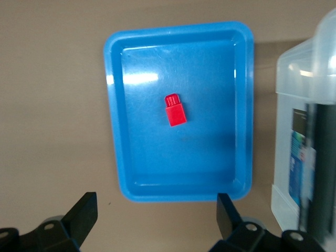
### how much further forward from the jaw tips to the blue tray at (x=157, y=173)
0.263 m

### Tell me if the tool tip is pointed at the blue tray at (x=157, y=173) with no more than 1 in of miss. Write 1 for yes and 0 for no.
0

